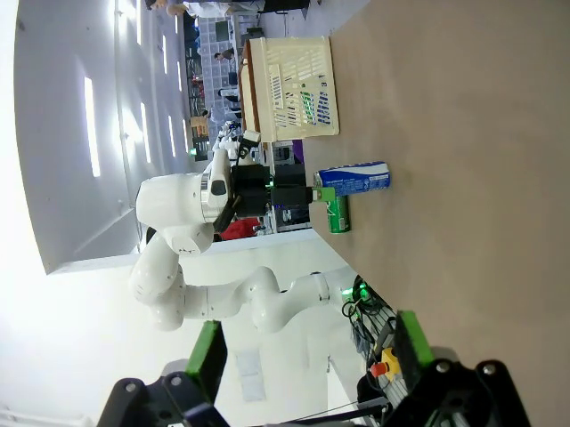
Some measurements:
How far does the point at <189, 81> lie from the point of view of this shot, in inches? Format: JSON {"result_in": 213.5}
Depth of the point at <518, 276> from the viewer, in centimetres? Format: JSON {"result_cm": 26.5}
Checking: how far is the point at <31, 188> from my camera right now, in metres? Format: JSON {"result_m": 1.615}
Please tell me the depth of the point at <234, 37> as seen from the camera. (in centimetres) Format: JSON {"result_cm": 464.4}
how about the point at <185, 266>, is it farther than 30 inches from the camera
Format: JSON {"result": true}
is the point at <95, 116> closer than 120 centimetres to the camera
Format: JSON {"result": false}
